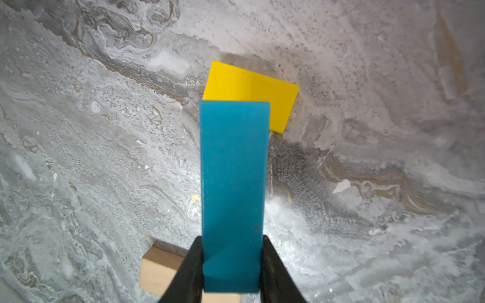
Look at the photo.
> What's the approach distance from the fingertips to the yellow block @ 233,83 in m?
0.058
> What left/right and up/down correction puts the yellow block @ 233,83 dead ahead of the jaws in m? Use signs: + is left and up.
0.001, 0.074
